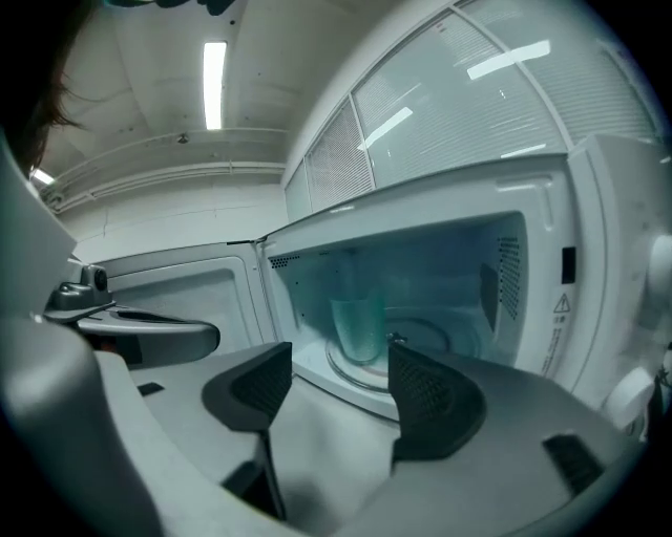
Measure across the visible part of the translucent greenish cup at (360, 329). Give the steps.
Actual span ≈ 6.5 cm
Edge pixels: (338, 334), (385, 325)
Span in pixels = √((385 − 338)² + (334 − 325)²) = 48 px
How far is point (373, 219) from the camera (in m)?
0.120
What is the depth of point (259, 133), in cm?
208.7
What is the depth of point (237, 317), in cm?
20.6
